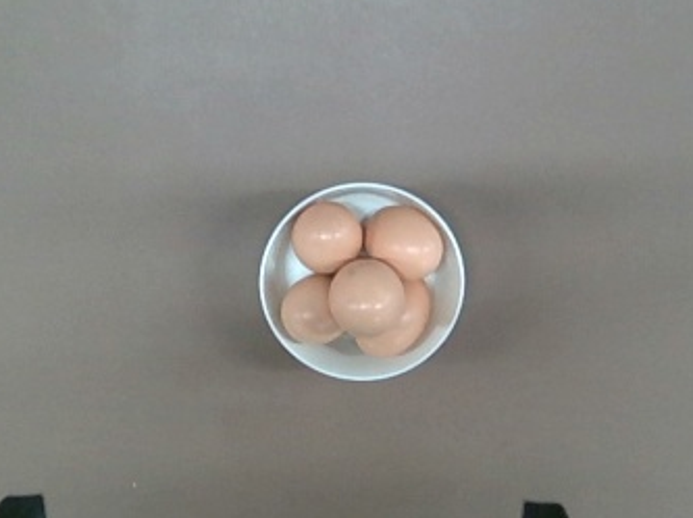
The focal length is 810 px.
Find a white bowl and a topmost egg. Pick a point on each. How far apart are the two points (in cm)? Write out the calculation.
White bowl: pixel (336, 358), depth ~ 49.2 cm
Topmost egg: pixel (327, 231), depth ~ 46.0 cm
Gap in the image plane ~ 7.8 cm
Depth gap = 49.2 - 46.0 = 3.2 cm
Straight-line distance = sqrt(gap in the image plane**2 + depth gap**2) = sqrt(7.8**2 + 3.2**2) = 8.4 cm
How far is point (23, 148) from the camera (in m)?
0.50
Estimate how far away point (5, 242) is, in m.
0.51
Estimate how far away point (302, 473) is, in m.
0.54
